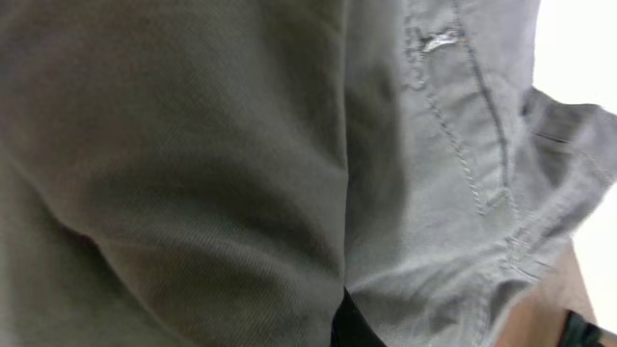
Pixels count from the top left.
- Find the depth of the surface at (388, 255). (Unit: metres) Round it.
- 0.21 metres
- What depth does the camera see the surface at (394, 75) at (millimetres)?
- 194 millimetres
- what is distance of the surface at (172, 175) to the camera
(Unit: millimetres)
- 81 millimetres
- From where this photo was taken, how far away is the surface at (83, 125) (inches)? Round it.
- 3 inches
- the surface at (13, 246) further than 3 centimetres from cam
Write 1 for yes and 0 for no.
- 1
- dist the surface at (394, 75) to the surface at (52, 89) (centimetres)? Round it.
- 17 centimetres
